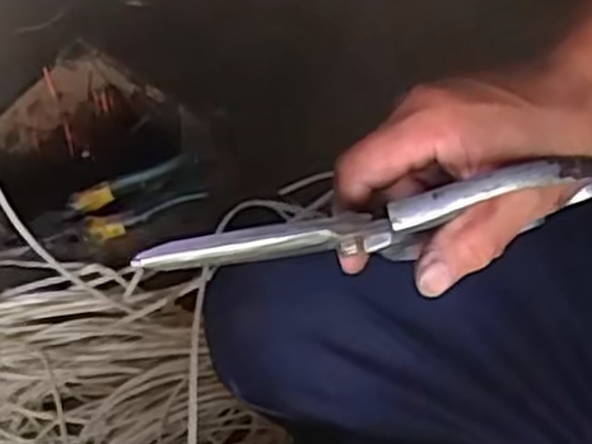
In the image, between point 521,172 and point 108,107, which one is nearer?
point 521,172

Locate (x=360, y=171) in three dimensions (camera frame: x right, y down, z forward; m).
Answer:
(0.027, -0.021, 0.360)

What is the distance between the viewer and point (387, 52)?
114.9cm

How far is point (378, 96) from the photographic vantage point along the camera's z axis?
3.970 feet

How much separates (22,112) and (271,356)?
519 mm

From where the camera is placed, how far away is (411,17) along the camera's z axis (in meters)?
1.102

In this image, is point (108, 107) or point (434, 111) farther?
point (108, 107)

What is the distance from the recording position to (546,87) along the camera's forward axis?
359 millimetres

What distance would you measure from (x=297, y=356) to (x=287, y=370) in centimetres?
1.0

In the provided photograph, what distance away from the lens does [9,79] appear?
119.6cm

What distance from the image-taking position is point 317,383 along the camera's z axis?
0.483 m

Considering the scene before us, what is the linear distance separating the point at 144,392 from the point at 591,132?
57.7 centimetres

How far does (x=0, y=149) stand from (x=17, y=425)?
0.890 ft

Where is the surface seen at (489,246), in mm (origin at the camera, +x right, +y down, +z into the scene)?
(79, 10, 350)

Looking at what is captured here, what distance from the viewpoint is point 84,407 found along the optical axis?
89.4 cm

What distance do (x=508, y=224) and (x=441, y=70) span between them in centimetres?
82.4

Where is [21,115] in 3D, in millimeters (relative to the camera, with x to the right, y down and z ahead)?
(-267, -105, 895)

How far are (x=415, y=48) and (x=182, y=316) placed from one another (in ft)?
1.707

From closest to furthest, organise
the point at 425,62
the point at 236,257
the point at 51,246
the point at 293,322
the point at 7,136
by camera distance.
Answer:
the point at 236,257 → the point at 293,322 → the point at 51,246 → the point at 7,136 → the point at 425,62

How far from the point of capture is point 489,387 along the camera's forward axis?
1.589 ft

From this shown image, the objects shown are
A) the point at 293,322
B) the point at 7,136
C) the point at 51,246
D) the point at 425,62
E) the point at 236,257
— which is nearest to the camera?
the point at 236,257

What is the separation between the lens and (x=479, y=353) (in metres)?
0.484

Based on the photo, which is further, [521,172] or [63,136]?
[63,136]
